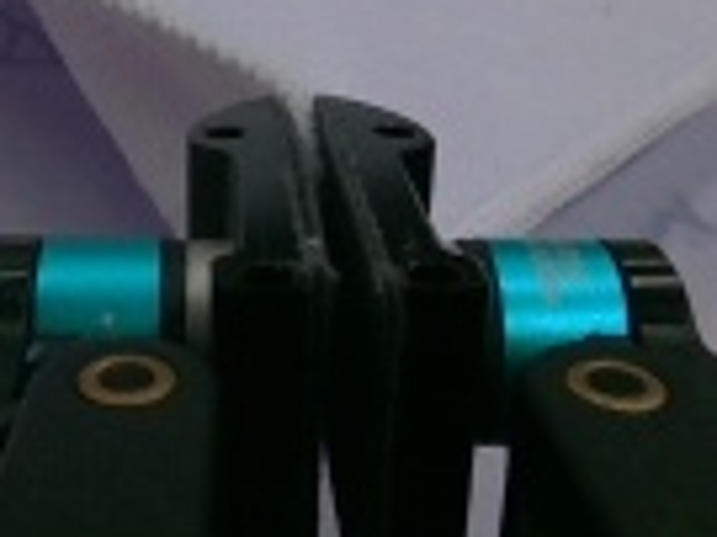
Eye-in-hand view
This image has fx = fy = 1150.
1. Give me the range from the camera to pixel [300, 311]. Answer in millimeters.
Estimated at 80 mm.
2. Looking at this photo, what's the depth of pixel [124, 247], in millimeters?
Maybe 87 mm.
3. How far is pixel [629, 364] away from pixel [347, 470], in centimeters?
I get 2.3 cm.
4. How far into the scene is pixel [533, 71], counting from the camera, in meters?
0.217 m from the camera.
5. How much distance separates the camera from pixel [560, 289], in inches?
That's 3.4 in.
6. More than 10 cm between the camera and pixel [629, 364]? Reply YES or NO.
NO
